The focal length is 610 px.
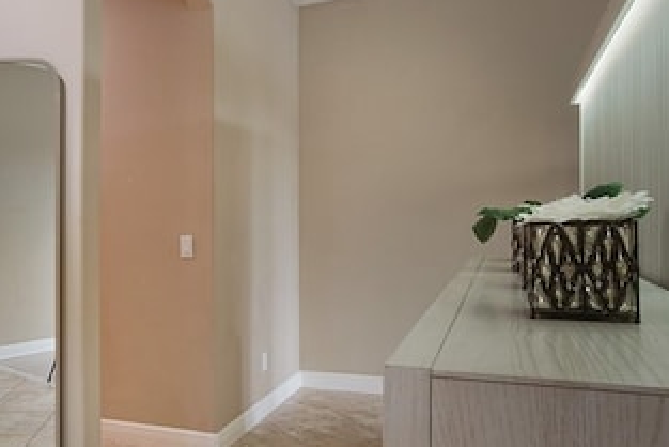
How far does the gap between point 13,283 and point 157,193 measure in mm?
1214

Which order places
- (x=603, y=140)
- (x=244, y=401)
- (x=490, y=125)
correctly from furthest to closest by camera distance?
(x=490, y=125) > (x=244, y=401) > (x=603, y=140)

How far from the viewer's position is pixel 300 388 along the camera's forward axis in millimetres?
4427

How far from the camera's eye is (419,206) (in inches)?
171

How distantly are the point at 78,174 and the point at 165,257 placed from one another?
121 centimetres

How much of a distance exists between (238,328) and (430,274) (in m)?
1.47

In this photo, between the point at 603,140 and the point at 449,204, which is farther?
the point at 449,204

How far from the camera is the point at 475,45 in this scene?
4250 millimetres

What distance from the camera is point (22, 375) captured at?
2064mm

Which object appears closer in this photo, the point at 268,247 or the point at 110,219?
the point at 110,219

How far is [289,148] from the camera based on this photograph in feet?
14.2

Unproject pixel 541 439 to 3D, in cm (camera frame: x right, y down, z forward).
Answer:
(22, 24, 76)

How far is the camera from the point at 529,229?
1325 millimetres

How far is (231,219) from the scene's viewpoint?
3367 mm

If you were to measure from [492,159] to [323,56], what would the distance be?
134 cm

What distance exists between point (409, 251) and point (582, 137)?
1.24m

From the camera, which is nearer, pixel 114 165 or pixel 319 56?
pixel 114 165

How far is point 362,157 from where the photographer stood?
4.41 metres

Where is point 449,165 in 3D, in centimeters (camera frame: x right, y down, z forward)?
(71, -38, 430)

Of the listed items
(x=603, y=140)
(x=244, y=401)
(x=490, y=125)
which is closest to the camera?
(x=603, y=140)

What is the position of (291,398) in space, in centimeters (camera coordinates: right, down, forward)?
(-32, 119, 420)

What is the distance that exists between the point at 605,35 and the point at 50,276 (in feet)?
6.83

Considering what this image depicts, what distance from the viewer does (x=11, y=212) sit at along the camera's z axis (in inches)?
81.4
